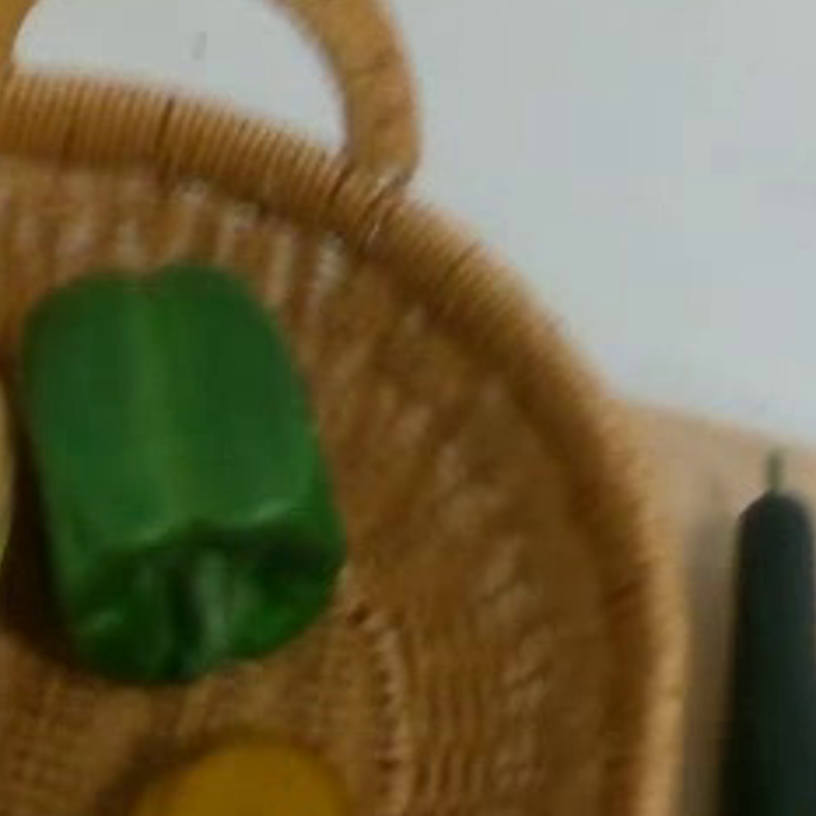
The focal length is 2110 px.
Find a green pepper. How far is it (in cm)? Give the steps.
Pixel: (194, 537)
Edge pixels: (148, 273), (217, 666)
Apparent size = √((217 - 148)² + (666 - 273)²) = 399 px
Real size ≈ 8.8 cm
Depth = focal length × real size / apparent size = 2110 × 8.8 / 399 = 46.5 cm
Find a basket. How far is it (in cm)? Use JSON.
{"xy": [492, 670], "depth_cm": 48.5}
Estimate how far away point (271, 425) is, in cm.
44.1
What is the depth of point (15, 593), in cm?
48.4
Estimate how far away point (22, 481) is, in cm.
47.6
